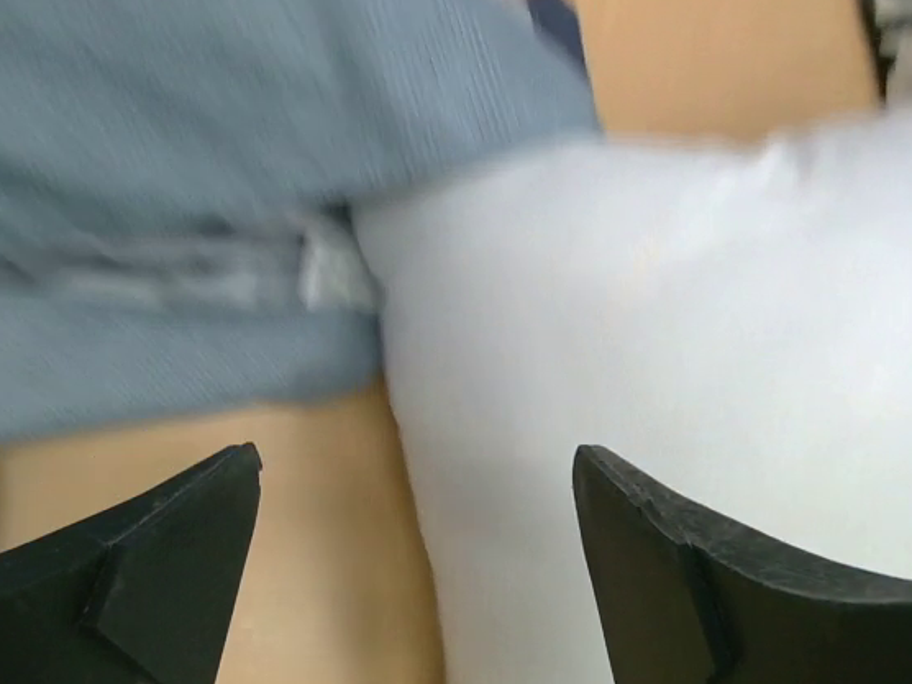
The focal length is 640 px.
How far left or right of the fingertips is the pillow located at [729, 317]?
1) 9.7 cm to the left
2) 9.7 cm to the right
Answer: 2)
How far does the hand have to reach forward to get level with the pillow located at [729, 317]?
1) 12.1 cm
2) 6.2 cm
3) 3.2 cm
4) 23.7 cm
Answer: 2)
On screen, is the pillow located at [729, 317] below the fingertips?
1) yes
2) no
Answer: 2)
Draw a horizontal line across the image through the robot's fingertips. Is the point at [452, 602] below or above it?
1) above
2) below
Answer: 2)
